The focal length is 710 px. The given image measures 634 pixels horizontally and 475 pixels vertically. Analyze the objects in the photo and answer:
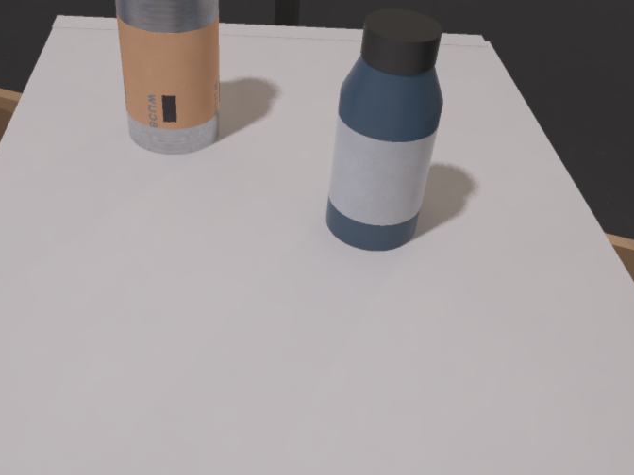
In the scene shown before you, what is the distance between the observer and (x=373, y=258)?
0.315 metres

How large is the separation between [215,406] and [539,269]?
6.23 inches

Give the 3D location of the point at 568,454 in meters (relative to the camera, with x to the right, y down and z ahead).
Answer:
(0.087, 0.075, 0.245)

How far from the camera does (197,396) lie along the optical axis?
25.2 centimetres

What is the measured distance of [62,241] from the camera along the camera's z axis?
307mm

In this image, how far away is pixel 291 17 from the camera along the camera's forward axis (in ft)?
8.201

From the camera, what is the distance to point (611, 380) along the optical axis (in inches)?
10.73

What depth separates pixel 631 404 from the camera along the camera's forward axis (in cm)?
26.4

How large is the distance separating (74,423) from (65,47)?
11.03 inches

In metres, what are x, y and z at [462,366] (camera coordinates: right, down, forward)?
(0.056, 0.049, 0.272)

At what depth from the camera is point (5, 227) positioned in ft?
1.021

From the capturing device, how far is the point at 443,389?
0.263 metres

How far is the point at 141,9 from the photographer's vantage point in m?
0.316

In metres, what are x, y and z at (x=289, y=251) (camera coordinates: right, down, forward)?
(-0.012, 0.006, 0.314)

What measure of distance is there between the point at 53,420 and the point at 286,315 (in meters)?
0.093
